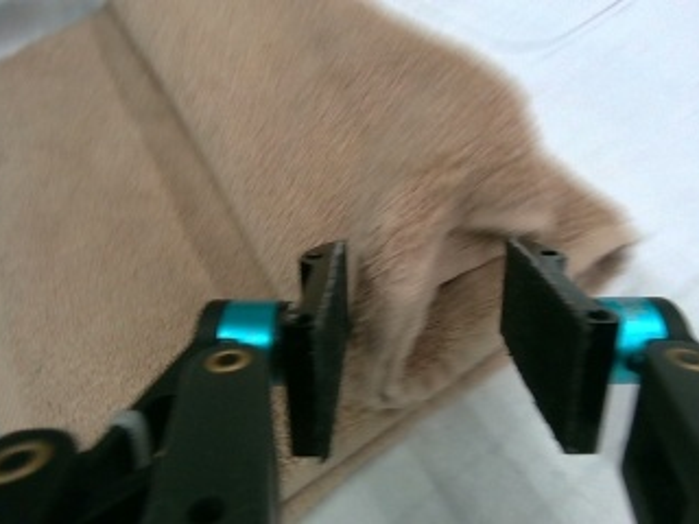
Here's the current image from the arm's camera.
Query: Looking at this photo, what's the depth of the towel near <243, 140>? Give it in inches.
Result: Around 7.4 inches
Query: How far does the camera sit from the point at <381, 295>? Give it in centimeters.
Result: Around 10.5 centimeters
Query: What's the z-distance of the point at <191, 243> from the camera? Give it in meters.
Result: Around 0.199 meters
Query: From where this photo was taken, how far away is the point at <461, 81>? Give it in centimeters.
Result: Around 13.2 centimeters
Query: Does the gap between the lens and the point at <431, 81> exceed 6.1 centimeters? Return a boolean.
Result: True
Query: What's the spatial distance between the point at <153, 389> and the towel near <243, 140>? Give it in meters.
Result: Around 0.136 meters
